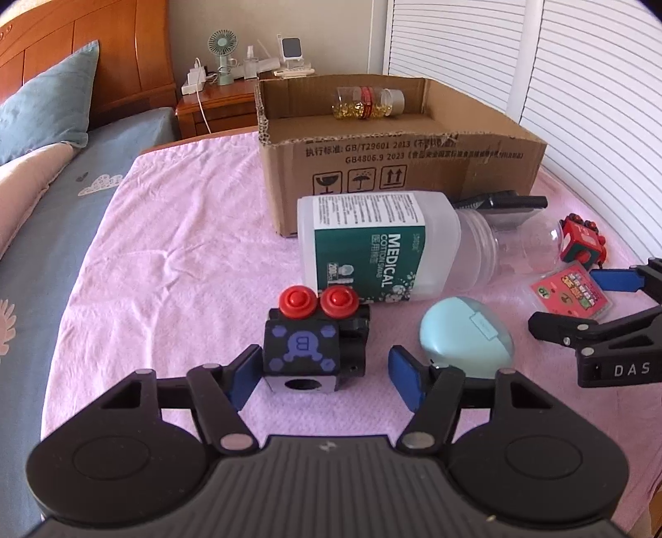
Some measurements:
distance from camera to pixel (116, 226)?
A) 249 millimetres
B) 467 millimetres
A) 249 millimetres
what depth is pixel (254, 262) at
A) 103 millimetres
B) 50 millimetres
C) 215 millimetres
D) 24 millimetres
C) 215 millimetres
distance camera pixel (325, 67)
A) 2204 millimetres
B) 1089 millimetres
B) 1089 millimetres
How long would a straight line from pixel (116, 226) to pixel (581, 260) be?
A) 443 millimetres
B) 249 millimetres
A) 443 millimetres
